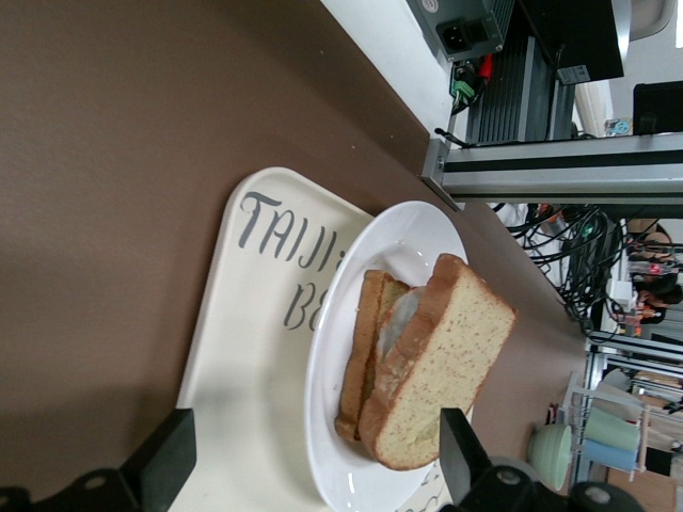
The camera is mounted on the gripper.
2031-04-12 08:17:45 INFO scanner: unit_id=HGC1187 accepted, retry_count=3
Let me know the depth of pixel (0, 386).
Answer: It's 14.1 cm away.
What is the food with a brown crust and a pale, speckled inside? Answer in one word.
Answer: Bread
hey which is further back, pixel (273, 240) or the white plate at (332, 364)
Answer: Looks like the white plate at (332, 364).
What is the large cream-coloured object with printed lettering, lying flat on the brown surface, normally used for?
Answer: It is used for carrying or serving food and dishes.
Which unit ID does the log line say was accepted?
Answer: HGC1187
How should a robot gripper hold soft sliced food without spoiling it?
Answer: Grip it gently, without squashing it.
